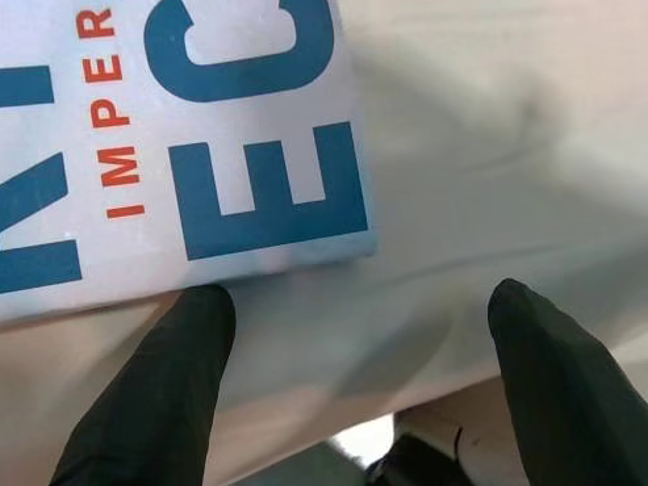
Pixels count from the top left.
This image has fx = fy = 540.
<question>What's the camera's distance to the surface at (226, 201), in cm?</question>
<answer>9.4 centimetres</answer>
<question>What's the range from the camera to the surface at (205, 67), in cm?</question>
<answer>9.4 centimetres</answer>
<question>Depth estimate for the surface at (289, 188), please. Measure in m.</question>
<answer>0.097 metres</answer>
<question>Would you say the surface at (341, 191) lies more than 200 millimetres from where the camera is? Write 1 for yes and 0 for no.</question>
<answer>0</answer>
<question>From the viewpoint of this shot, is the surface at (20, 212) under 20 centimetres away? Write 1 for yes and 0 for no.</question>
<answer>1</answer>
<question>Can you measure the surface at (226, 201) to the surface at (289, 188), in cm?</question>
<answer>1.2 centimetres</answer>
